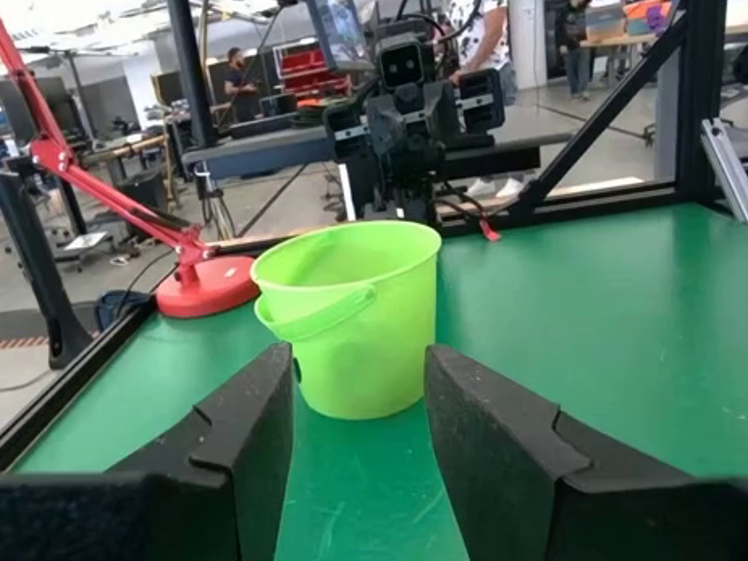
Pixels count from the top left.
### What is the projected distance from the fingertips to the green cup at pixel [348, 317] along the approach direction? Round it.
around 22 centimetres

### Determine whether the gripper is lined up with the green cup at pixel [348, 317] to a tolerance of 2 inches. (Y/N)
N

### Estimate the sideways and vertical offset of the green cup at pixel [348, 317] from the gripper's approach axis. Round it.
1 centimetre to the right, then 9 centimetres down

